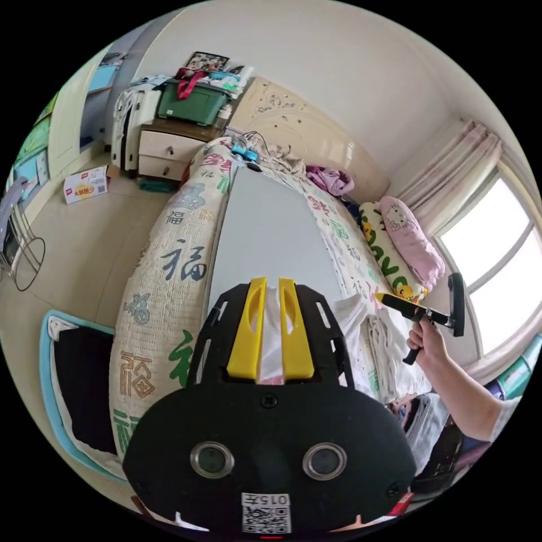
Where along the depth axis is the point at <317, 164>, counting from the camera?
[A] 184.0 inches
[B] 44.3 inches
[C] 21.7 inches
[D] 90.3 inches

B

what is distance of the point at <223, 285> to the camera
[A] 23.1 inches
[B] 11.5 inches

B

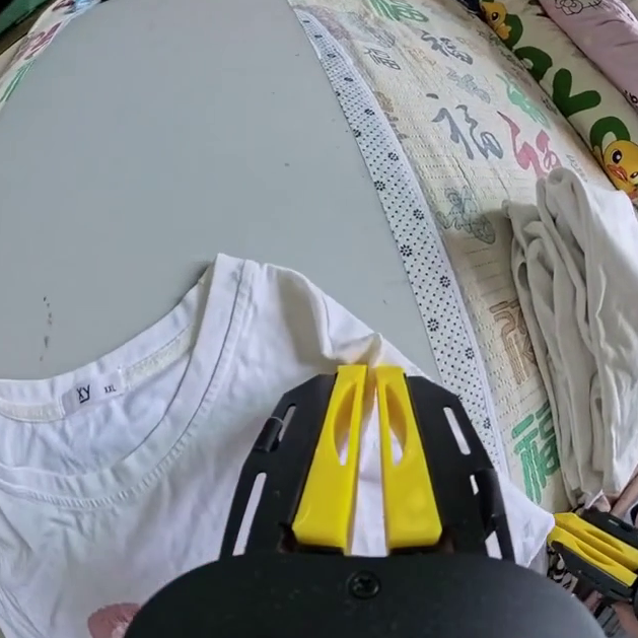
Where along the depth axis is the point at <305, 532>, counting from the camera?
[A] 4.6 inches
[B] 3.2 inches
[C] 2.2 inches

C

what is distance of the point at <485, 197> to the camera
[A] 8.7 inches
[B] 13.2 inches

A

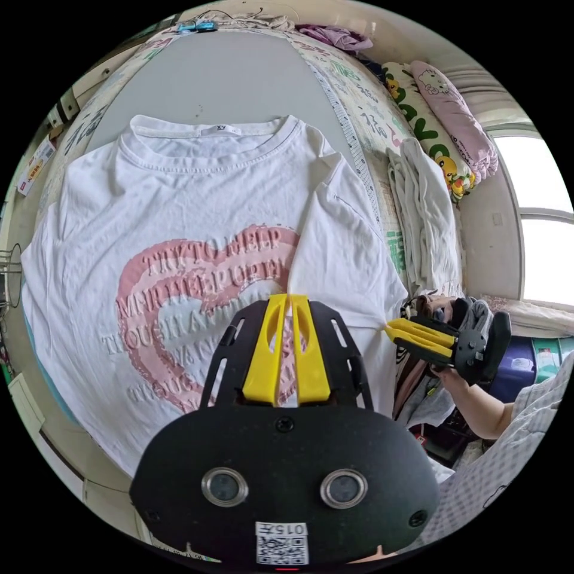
Where along the depth axis is the point at <181, 264>, counting from the camera?
[A] 10.3 inches
[B] 22.1 inches
[C] 4.8 inches

C

what is distance of the point at <430, 238> to the camera
[A] 20.6 inches
[B] 9.6 inches
[C] 44.4 inches

B

